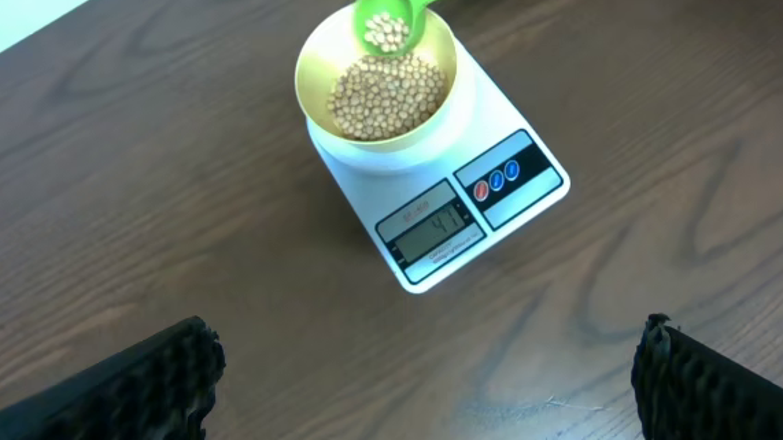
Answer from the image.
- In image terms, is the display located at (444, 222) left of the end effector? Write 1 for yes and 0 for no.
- 0
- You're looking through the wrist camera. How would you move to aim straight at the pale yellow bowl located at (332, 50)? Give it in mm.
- Left 77 mm, up 20 mm.
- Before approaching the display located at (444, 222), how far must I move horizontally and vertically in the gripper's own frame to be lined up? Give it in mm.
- Right 11 mm, down 97 mm.
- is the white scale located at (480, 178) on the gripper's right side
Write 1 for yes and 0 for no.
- 1
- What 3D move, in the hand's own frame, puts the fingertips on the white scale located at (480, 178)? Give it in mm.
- Right 38 mm, down 69 mm, forward 244 mm.
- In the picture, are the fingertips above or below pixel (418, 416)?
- Above.
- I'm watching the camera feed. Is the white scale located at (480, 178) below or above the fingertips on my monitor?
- Above.
